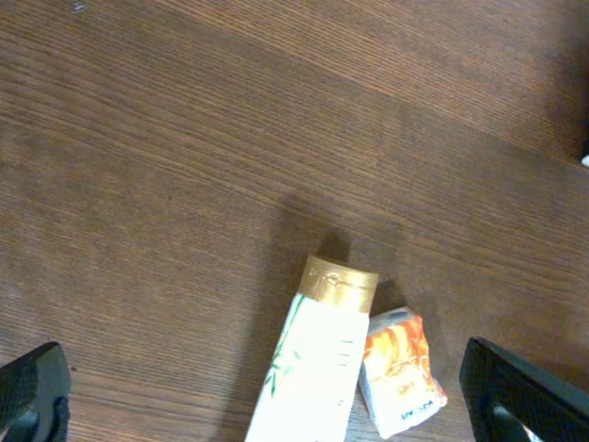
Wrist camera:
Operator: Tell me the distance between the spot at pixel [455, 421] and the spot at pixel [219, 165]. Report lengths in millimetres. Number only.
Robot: 269
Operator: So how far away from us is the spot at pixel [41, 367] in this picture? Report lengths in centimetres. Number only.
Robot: 8.0
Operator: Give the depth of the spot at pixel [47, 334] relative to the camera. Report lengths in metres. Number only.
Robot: 0.246
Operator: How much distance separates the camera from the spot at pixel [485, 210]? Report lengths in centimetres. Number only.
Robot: 31.8
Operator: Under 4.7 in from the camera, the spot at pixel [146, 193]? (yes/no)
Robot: No.
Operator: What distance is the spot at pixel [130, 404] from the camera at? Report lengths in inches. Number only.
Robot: 10.2
